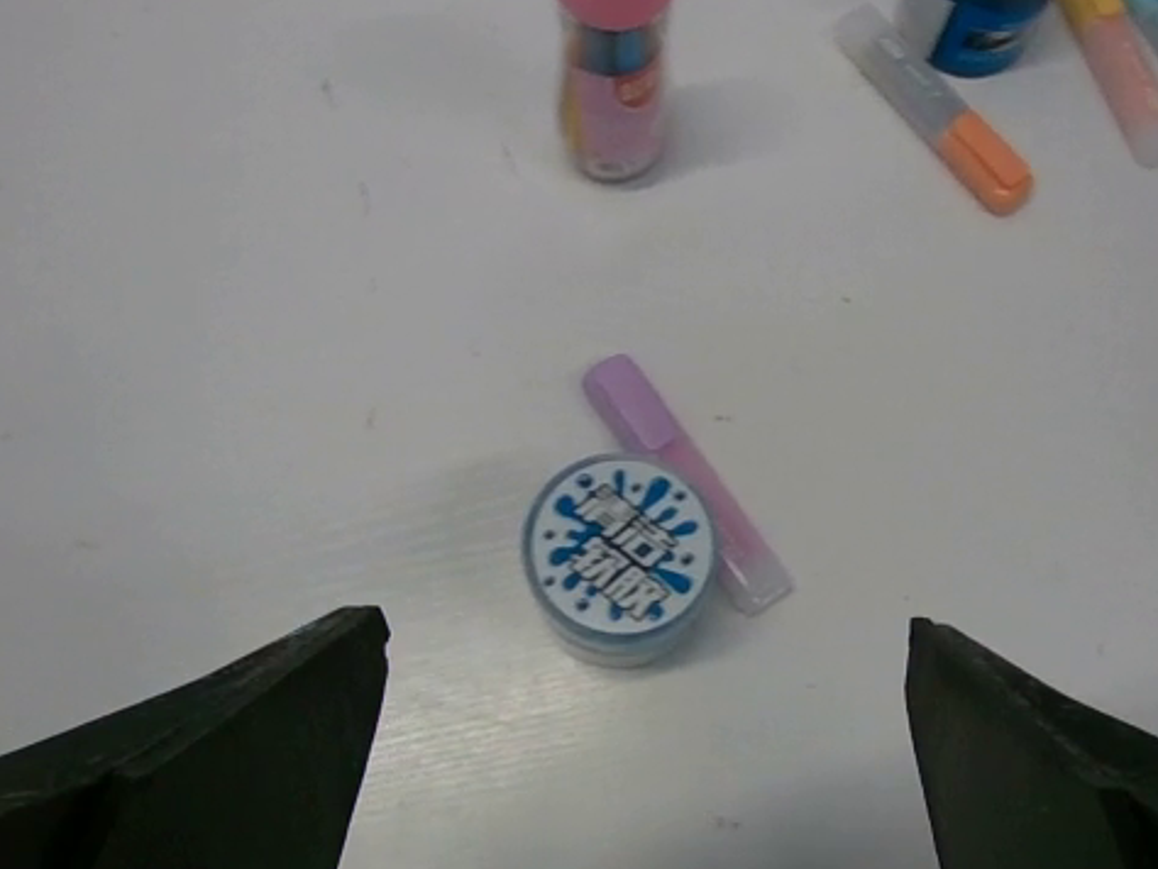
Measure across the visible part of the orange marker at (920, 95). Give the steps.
Physical size ≈ 12.3 cm
Edge pixels: (845, 16), (1023, 204)
Size in pixels = sqrt((1023 - 845)^2 + (204 - 16)^2) = 259 px
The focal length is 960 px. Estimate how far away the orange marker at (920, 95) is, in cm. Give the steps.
Depth = focal length * physical size / size in pixels = 960 * 12.3 / 259 = 45.6 cm
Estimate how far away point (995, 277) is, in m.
0.42
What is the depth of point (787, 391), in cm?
40.2
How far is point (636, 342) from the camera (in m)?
0.40
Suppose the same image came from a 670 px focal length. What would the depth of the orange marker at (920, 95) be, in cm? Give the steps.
Depth = focal length * physical size / size in pixels = 670 * 12.3 / 259 = 31.8 cm
